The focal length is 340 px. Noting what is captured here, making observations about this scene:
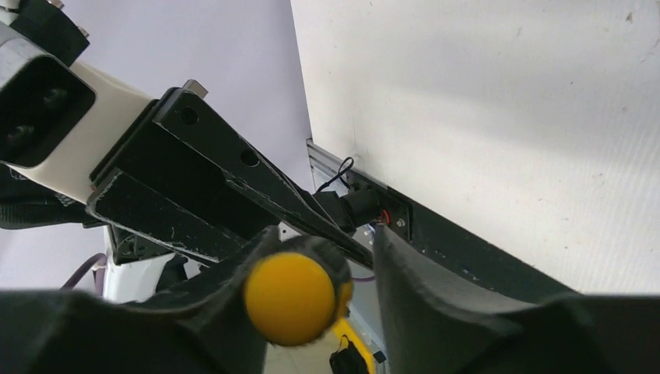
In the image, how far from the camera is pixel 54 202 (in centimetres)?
20.7

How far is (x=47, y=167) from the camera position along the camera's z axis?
148 millimetres

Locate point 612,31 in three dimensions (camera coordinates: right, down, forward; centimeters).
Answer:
(20.2, -10.6, 22.9)

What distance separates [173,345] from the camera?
0.163 ft

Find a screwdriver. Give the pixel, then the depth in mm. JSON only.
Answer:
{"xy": [290, 298], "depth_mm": 80}

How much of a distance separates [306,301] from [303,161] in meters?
0.828

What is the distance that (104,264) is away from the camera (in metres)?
0.318

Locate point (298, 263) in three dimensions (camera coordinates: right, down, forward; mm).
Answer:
(-7, 20, 83)

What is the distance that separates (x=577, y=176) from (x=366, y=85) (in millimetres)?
325

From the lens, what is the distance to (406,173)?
50.6 centimetres

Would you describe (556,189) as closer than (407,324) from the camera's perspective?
No

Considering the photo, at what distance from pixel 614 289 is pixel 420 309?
12.52 inches

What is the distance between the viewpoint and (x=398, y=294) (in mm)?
95

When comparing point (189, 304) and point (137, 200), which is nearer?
point (189, 304)

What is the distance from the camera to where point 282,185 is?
0.164 m

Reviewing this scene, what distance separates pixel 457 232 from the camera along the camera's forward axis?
444 millimetres

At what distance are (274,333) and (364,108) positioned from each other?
1.670 feet

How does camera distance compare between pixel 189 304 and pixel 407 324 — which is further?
pixel 407 324
